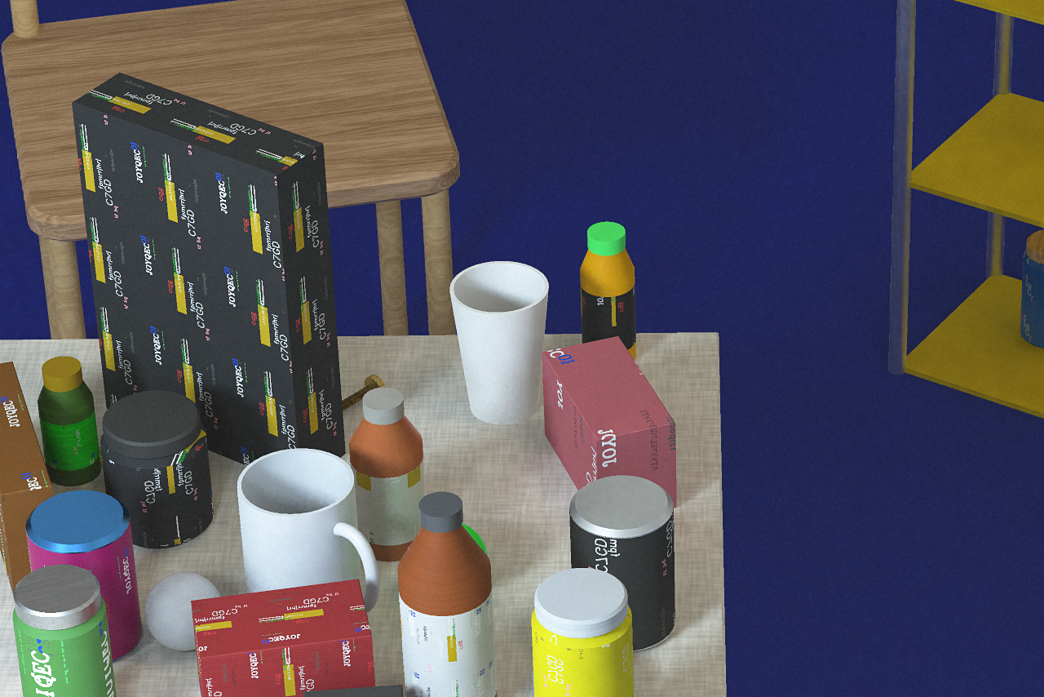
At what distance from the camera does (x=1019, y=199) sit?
4128 millimetres

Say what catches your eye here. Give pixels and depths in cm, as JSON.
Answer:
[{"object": "ball", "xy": [176, 609], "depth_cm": 271.1}, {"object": "box", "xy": [284, 641], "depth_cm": 262.5}]

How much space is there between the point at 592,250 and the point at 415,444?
0.913ft

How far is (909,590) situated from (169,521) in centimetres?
132.2

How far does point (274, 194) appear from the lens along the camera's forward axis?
9.079 feet

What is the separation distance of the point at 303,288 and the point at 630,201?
1.83 m

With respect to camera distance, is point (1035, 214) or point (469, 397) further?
point (1035, 214)

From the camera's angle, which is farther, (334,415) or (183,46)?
(183,46)

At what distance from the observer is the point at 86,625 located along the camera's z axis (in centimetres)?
258.6

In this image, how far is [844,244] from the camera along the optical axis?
4538 mm

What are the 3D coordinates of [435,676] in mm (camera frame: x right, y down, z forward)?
(-60, 227, 2628)

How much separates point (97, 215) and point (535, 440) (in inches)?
15.01

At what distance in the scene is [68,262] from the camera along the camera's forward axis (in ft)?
12.45

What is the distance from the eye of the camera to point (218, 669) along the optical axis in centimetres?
262.1

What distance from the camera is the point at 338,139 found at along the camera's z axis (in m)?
3.87

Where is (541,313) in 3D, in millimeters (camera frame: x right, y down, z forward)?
(15, -27, 2926)

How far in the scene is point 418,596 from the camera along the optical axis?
8.513 ft

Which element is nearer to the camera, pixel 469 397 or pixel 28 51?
pixel 469 397
